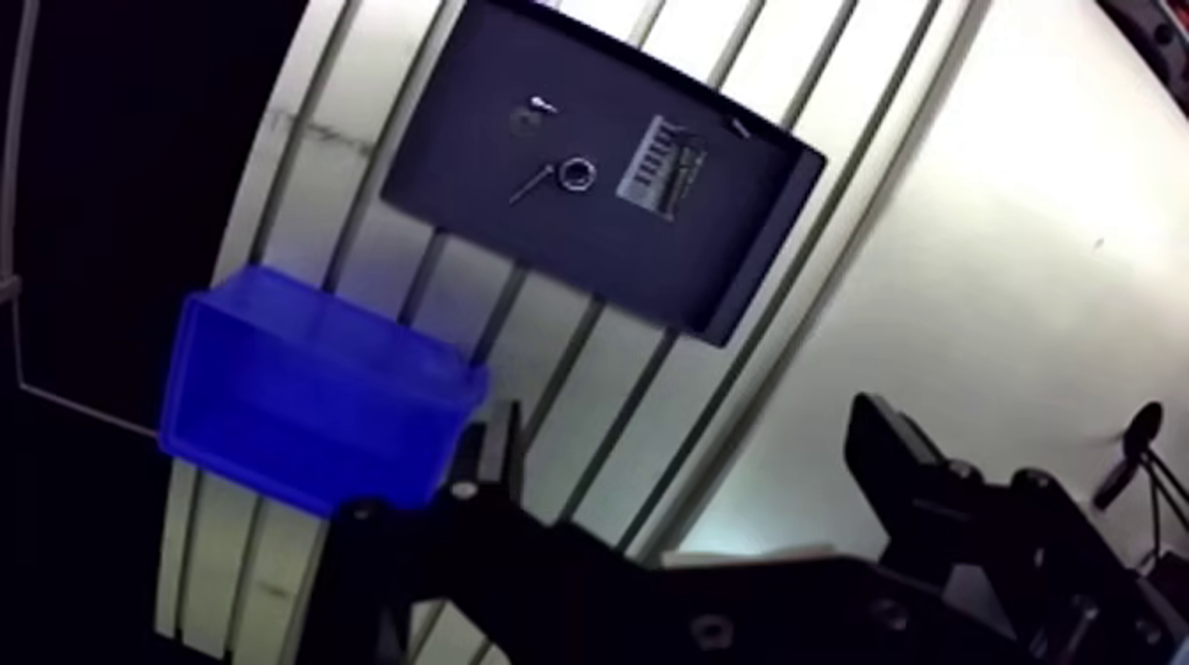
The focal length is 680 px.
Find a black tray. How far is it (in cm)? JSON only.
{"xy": [675, 266], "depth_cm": 38.6}
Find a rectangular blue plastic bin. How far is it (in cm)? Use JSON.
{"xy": [324, 400], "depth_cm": 41.0}
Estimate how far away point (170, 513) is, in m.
0.443
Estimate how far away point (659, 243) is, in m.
0.380
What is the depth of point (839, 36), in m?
0.346
